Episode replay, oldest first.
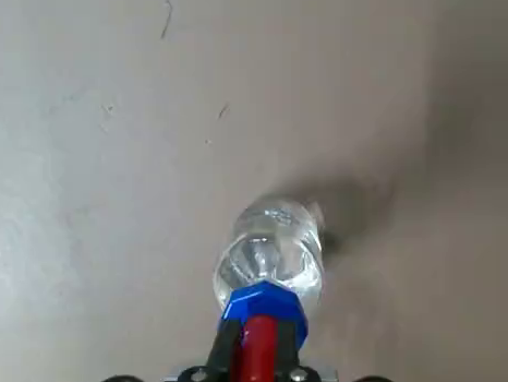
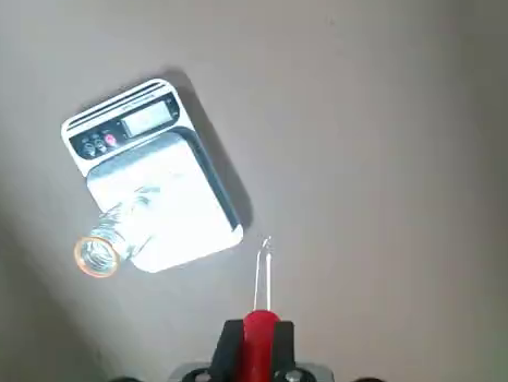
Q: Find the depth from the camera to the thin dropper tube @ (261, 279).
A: 53.0cm
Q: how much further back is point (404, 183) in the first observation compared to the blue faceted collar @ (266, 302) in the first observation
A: 9.0cm
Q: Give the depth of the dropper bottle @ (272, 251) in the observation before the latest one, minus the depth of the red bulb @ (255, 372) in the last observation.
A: 8.0cm
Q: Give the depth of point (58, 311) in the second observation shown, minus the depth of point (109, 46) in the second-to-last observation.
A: 35.6cm
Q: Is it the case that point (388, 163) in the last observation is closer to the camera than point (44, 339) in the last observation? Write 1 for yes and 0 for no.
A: 1
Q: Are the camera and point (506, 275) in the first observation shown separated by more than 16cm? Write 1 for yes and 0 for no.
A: 1
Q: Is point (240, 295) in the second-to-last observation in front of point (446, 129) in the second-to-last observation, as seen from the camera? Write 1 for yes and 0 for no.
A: 1
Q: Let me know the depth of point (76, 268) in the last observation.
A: 57.2cm
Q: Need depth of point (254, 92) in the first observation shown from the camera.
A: 24.8cm
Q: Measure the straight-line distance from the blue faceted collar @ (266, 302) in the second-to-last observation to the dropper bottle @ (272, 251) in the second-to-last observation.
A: 4.6cm
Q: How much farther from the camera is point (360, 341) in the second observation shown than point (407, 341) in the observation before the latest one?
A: 25.6cm
